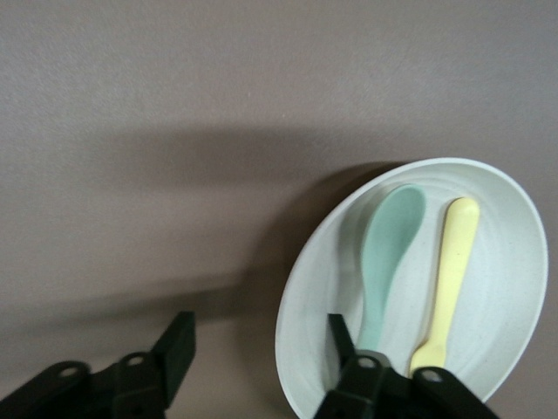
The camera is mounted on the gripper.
From where the picture was taken, the spoon seen at (388, 252) is about 206 millimeters away.
The estimated depth of pixel (427, 97) from the camera is 204 millimeters.
Of pixel (479, 297) and pixel (262, 251), nearest the camera position is pixel (262, 251).
Of pixel (180, 287) and the plate seen at (305, 348), the more distant from the viewpoint is the plate seen at (305, 348).
From the viewpoint of this photo, pixel (190, 374) is 198 millimeters away.
In camera coordinates, pixel (241, 278) has a depth of 195 millimeters.
From where the picture was taken, pixel (294, 157) is about 188 millimeters away.
